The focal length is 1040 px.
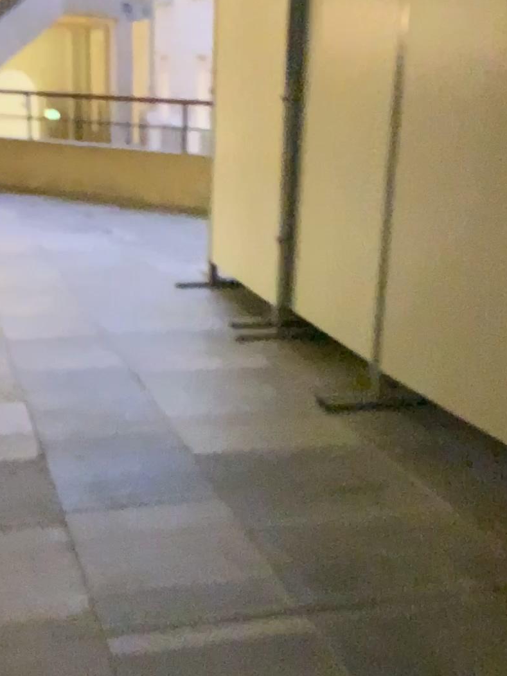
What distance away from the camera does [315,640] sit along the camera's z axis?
7.06ft

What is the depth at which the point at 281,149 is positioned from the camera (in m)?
4.69

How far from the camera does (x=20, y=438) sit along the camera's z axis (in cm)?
329

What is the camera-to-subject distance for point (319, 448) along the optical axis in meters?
3.32

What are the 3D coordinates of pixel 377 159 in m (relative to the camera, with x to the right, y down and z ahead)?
(0.44, -0.64, 3.74)

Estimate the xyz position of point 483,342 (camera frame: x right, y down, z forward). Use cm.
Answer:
(69, 1, 311)

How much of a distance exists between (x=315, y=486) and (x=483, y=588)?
71cm

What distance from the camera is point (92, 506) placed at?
2798 mm

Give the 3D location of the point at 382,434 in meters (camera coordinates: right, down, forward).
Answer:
(0.44, 0.32, 3.50)

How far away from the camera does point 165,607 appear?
227 centimetres

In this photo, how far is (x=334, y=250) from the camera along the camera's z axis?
4171 mm

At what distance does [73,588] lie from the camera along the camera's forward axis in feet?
7.66

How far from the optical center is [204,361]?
14.0ft
